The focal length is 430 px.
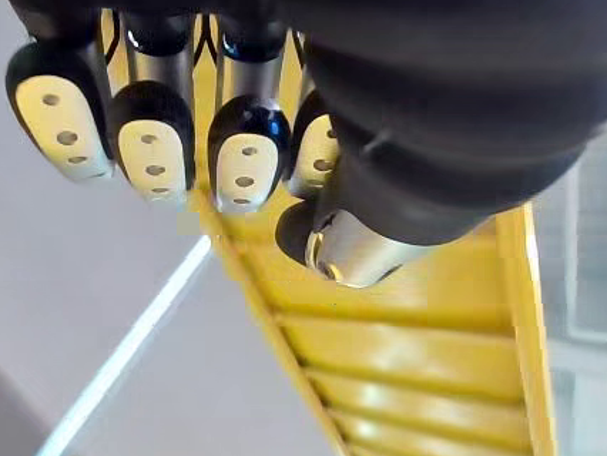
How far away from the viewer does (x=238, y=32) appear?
95mm

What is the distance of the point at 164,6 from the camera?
6.6 cm

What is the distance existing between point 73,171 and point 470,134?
96 millimetres

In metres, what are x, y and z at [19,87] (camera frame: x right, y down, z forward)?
(-0.058, -0.029, 0.082)

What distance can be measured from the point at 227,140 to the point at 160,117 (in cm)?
1.8

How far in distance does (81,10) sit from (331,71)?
0.05 m

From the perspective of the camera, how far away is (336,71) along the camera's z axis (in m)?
0.06

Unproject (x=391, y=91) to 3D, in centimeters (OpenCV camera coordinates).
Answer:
(1.2, -1.9, 6.1)

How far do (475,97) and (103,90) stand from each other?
0.08 meters

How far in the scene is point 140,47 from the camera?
0.10 metres

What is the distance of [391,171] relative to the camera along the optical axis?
79mm

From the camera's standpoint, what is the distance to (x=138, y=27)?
100 millimetres

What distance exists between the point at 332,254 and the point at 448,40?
66mm

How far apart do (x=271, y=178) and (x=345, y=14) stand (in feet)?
0.21

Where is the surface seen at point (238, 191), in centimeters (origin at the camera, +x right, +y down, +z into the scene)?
(-1.9, -1.0, 12.1)

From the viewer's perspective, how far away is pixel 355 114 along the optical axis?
0.07 m

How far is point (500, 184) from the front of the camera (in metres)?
0.08

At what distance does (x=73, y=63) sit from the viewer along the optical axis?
8.3cm
